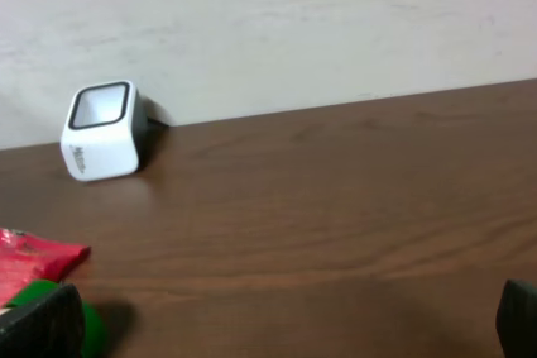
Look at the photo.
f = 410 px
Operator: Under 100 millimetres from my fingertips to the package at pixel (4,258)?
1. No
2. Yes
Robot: 1
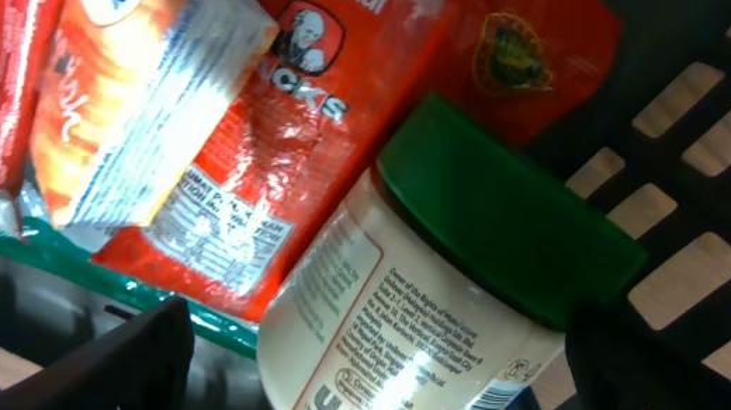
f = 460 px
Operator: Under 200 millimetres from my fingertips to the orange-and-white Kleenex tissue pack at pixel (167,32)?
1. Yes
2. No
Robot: 1
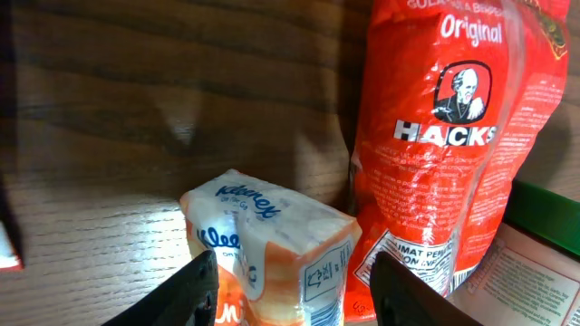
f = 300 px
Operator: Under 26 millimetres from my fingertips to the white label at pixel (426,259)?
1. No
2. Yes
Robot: 1
